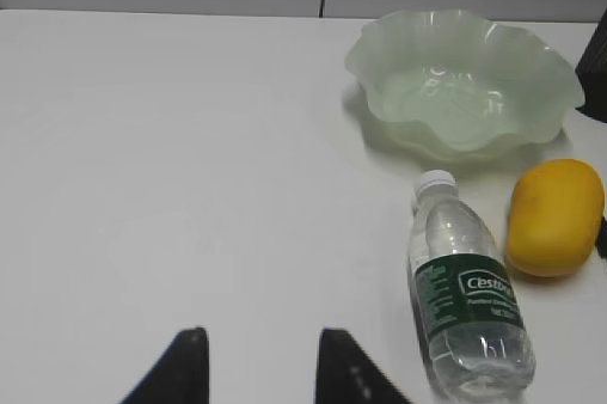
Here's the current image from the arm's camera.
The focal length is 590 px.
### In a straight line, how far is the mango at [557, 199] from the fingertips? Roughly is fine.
39cm

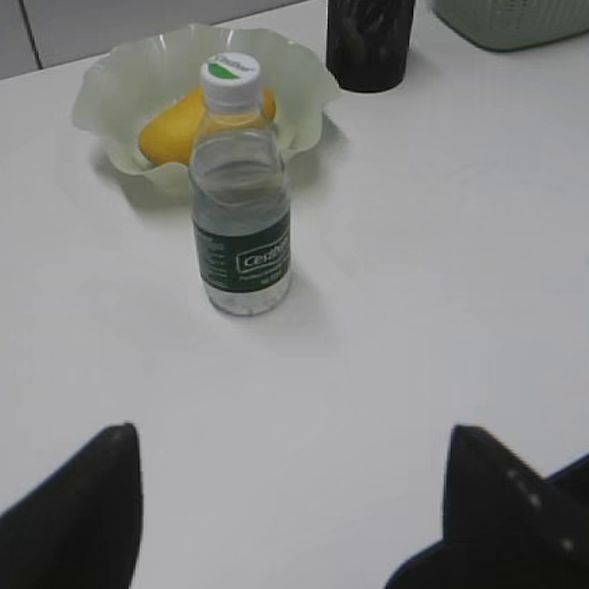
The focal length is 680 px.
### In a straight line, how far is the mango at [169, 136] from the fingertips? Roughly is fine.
44cm

